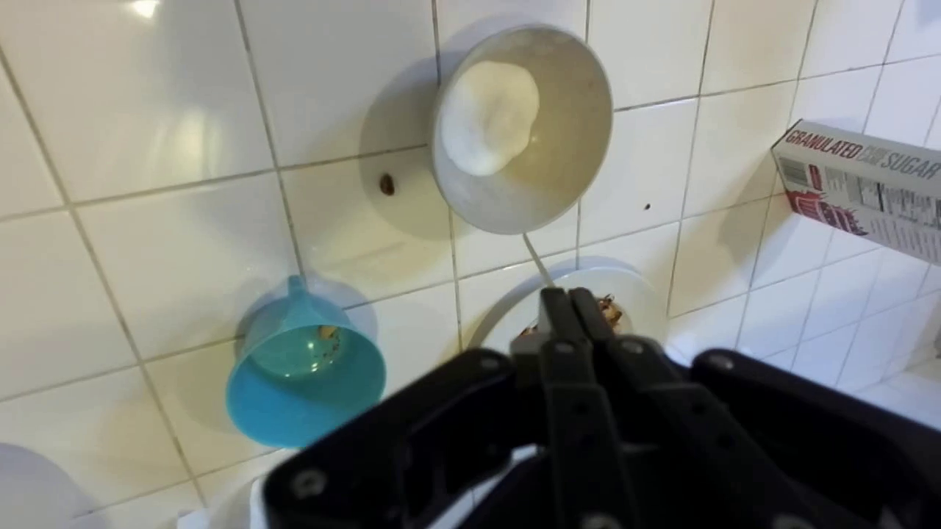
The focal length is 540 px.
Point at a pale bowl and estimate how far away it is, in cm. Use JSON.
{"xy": [566, 153], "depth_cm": 37.0}
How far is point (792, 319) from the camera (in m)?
0.646
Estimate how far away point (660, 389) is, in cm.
10.4
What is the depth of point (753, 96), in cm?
46.3
